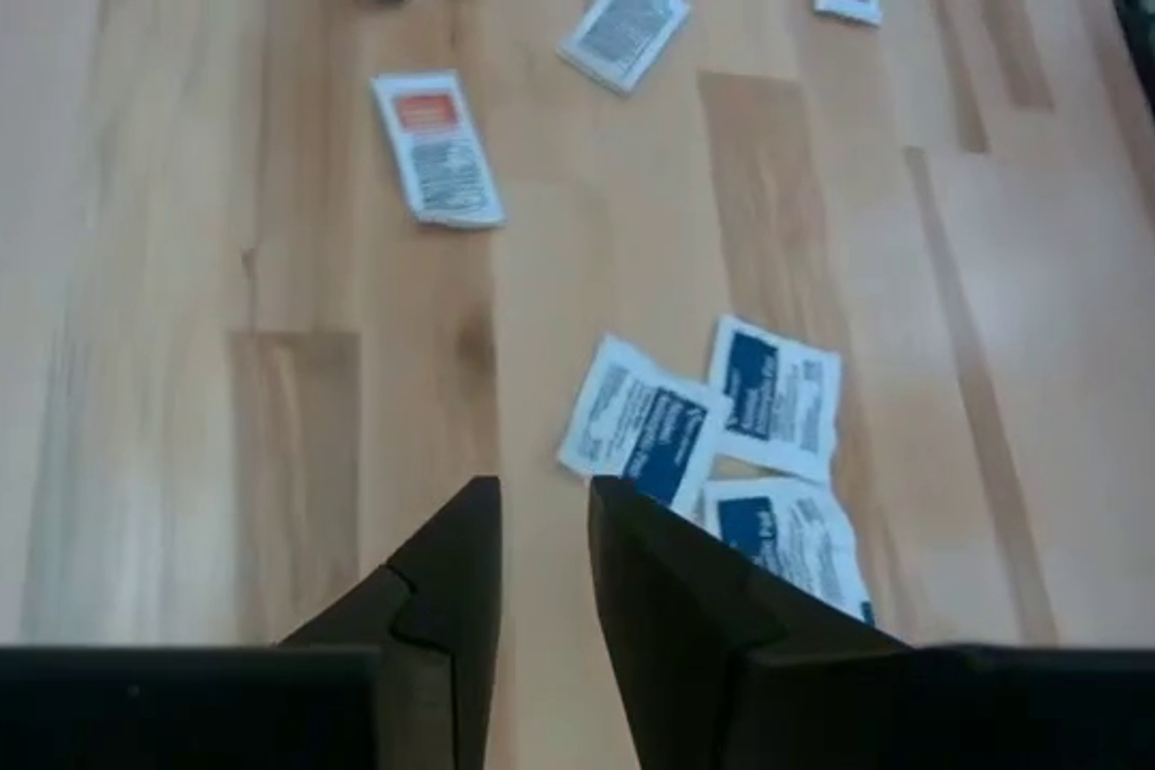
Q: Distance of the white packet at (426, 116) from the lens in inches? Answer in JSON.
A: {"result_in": 9.5}
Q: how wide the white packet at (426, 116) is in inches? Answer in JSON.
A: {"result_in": 1.2}
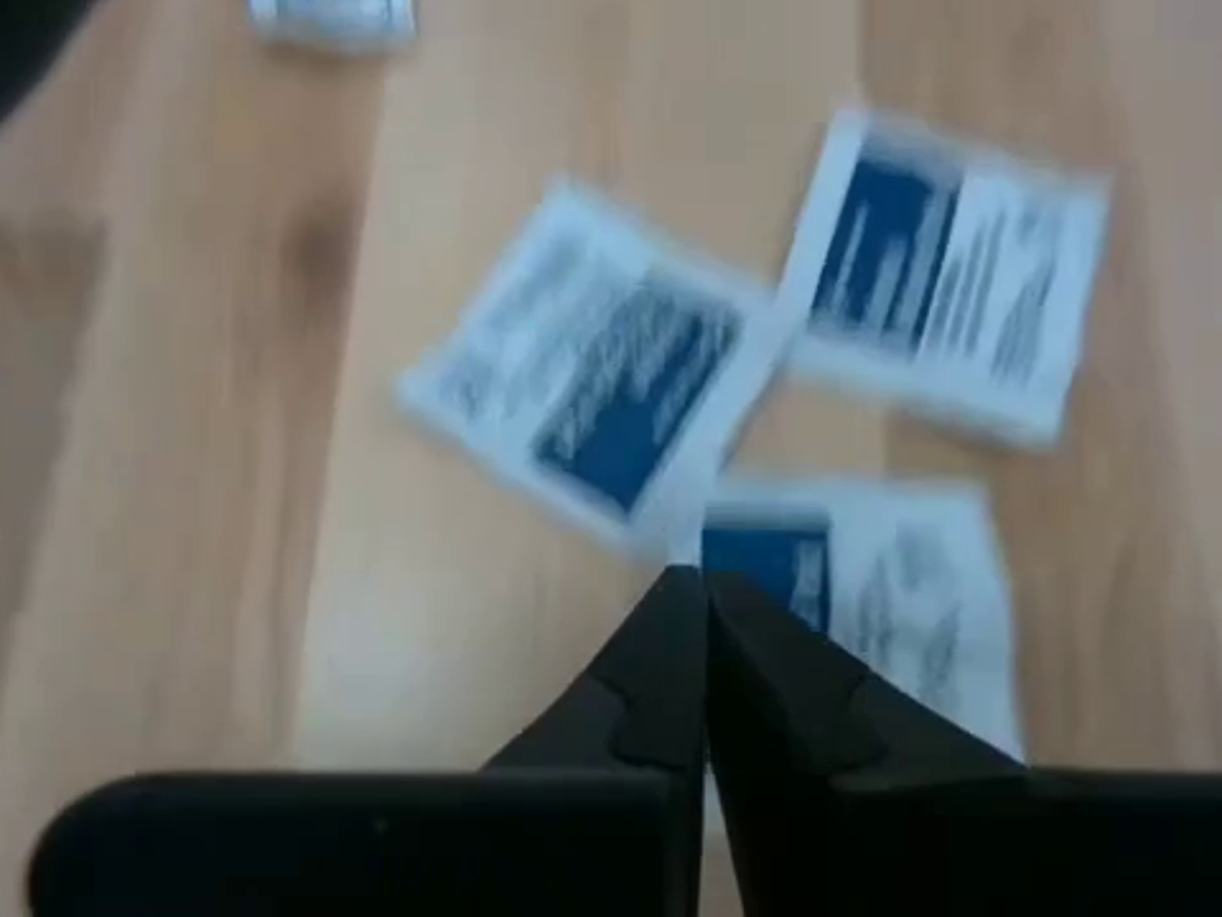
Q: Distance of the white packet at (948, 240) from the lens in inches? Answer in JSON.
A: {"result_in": 5.3}
